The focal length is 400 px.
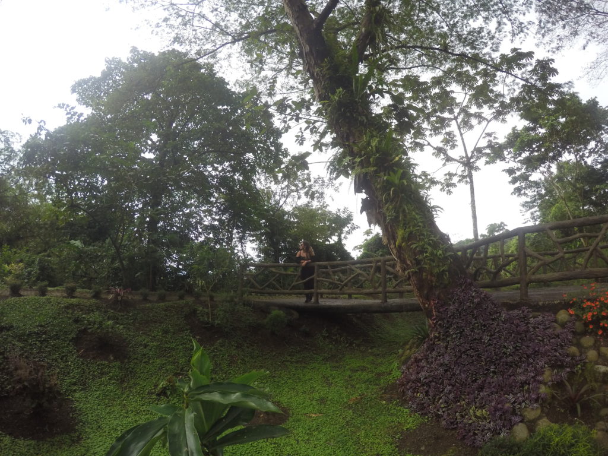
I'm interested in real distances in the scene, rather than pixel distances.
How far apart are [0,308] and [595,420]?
7.19m

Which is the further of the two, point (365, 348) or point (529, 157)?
point (529, 157)

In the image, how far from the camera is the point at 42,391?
4180mm

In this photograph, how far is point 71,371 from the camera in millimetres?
5074

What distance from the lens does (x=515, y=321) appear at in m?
4.46

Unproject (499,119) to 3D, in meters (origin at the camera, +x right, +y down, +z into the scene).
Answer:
(6.52, -3.61, 13.36)

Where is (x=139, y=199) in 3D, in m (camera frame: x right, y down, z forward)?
(-3.68, -0.63, 8.95)

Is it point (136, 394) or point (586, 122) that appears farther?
point (586, 122)

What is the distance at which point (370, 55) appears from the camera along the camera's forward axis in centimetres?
680

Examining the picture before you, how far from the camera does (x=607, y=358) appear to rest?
12.4ft

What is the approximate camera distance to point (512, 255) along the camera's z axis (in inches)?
263

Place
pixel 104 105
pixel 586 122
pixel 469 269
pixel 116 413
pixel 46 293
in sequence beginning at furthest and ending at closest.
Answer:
pixel 586 122 → pixel 104 105 → pixel 46 293 → pixel 469 269 → pixel 116 413

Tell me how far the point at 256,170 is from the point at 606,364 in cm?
869

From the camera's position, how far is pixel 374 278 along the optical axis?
818 cm

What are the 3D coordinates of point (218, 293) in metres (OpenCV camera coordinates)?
(-1.73, 1.31, 8.09)

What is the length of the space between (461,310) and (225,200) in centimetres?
695

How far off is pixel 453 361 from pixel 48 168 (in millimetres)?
7780

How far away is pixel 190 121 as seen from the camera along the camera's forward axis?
10.4 m

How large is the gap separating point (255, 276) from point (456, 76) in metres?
6.11

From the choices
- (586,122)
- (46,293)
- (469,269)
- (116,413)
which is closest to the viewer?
(116,413)

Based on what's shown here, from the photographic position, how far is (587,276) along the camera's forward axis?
4.87m

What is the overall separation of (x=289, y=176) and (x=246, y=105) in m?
1.72

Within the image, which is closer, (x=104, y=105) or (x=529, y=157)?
(x=104, y=105)
